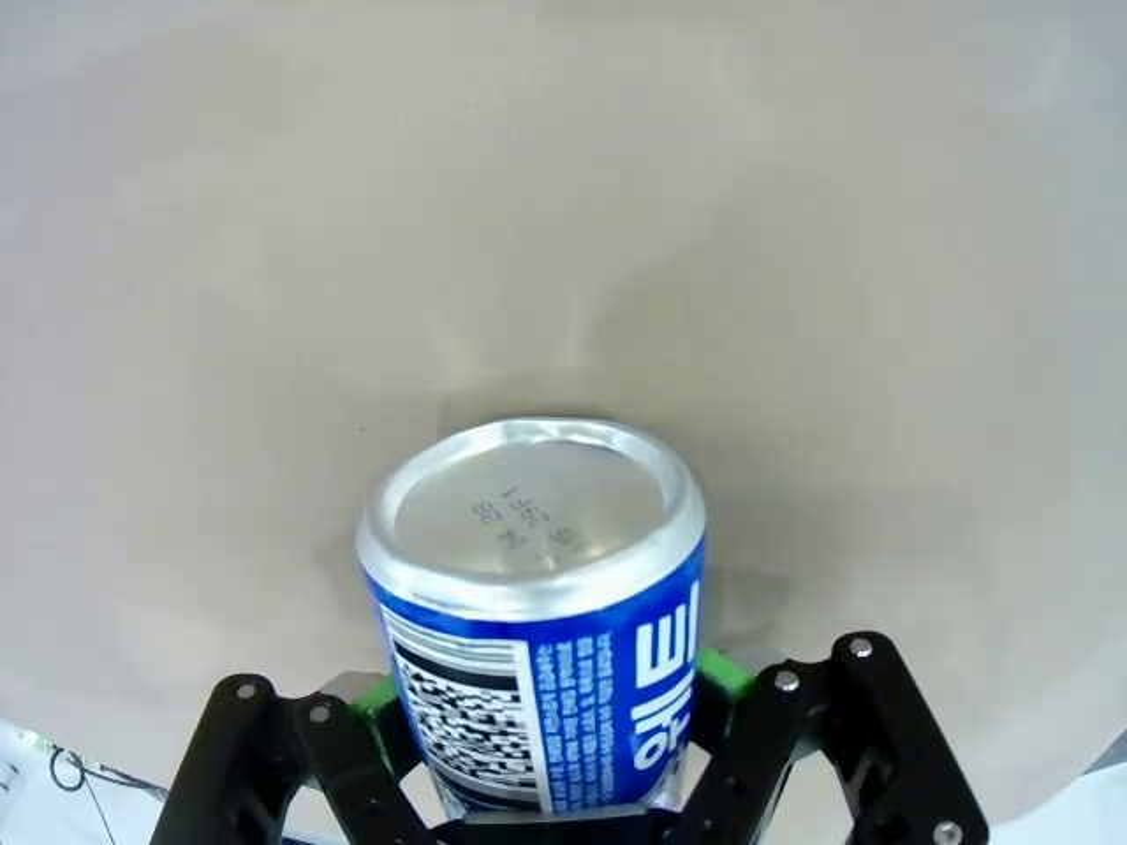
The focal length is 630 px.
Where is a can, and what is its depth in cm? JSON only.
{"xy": [530, 550], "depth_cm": 8.6}
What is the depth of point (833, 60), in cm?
8.3
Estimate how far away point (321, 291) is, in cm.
11.5
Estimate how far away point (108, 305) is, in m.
0.12
